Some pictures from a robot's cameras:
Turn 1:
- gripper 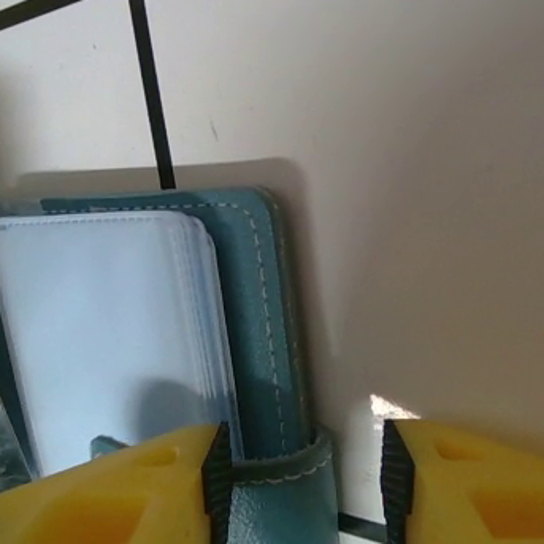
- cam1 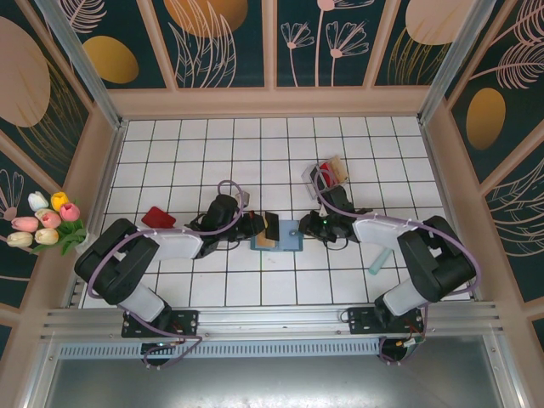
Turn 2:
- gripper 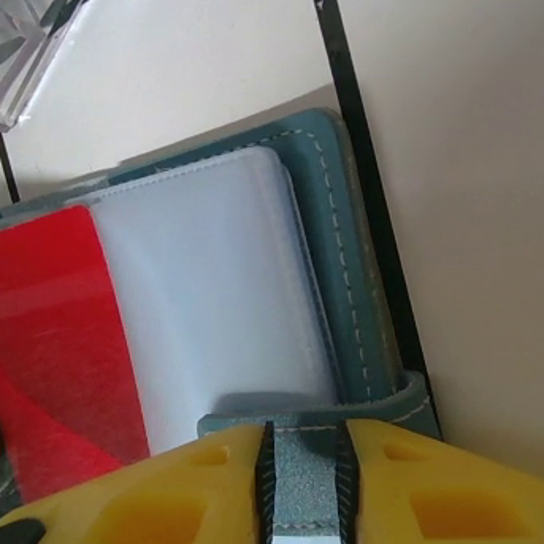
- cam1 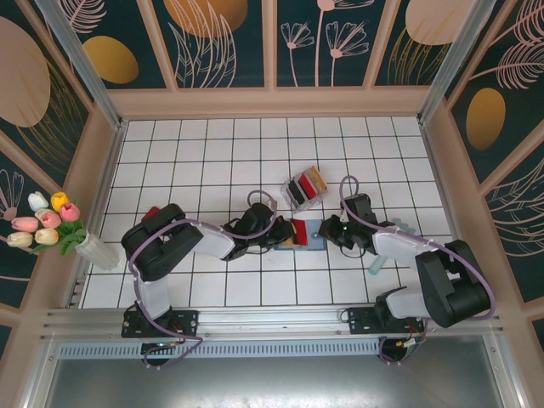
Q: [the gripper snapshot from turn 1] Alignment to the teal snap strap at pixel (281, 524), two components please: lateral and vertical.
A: Shift 4 mm to the left and 14 mm down.
